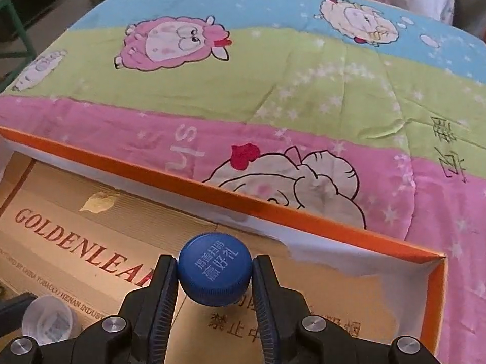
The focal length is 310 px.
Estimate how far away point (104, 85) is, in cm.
25.1
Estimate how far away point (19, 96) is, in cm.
26.4
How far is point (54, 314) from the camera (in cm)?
12.6
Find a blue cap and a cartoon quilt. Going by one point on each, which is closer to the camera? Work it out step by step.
Blue cap: pixel (215, 267), depth ≈ 11.5 cm
Cartoon quilt: pixel (324, 90), depth ≈ 21.7 cm
Comparison: 11.5 < 21.7
Closer to the camera: blue cap
